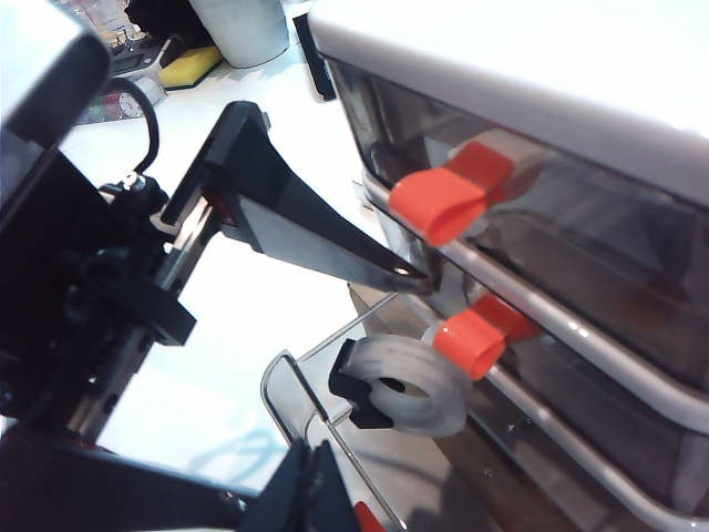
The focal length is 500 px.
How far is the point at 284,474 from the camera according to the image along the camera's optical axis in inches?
3.39

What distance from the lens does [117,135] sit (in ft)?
2.694

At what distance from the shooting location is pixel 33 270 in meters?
0.148

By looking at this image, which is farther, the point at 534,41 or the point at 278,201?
the point at 278,201

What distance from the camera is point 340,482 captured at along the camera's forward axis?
0.084 metres

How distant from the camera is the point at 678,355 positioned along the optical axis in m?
0.086

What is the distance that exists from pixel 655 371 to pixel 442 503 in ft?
0.708

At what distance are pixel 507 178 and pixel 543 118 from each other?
22 millimetres

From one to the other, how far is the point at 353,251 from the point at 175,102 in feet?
2.632

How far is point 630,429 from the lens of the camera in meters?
0.114

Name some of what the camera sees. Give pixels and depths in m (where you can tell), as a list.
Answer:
- grey container (239, 27): 0.847 m
- transparent tape (404, 388)

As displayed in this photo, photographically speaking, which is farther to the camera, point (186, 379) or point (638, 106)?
point (186, 379)

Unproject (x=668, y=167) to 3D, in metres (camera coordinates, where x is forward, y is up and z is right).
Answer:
(0.064, 0.012, 0.039)

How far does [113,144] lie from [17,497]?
77.9 centimetres

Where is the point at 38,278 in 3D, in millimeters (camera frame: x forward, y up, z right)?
(149, -4, -95)

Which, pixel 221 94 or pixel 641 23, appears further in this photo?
pixel 221 94

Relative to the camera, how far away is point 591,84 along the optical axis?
72mm

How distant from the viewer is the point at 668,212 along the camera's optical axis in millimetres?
71
